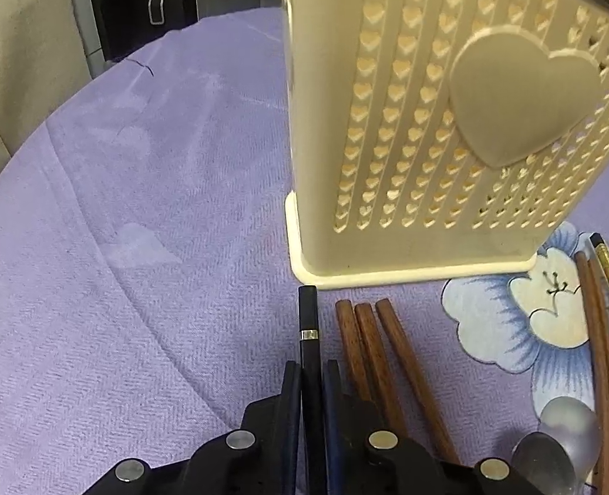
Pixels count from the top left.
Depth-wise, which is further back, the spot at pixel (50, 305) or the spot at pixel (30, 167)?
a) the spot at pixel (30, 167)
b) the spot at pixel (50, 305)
a
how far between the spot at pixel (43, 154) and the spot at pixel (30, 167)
1.5 centimeters.
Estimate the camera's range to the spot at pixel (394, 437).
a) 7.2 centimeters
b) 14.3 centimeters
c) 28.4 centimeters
a
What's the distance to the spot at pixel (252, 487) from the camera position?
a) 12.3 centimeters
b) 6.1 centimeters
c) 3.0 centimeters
b
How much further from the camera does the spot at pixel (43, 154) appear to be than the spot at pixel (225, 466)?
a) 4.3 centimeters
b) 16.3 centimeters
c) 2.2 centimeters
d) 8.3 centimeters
b
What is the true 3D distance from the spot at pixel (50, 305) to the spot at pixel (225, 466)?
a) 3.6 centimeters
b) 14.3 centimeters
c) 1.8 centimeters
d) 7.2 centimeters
b
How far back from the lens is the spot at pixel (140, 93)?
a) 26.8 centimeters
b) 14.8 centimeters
a
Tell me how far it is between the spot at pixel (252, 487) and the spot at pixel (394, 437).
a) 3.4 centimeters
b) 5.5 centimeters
a
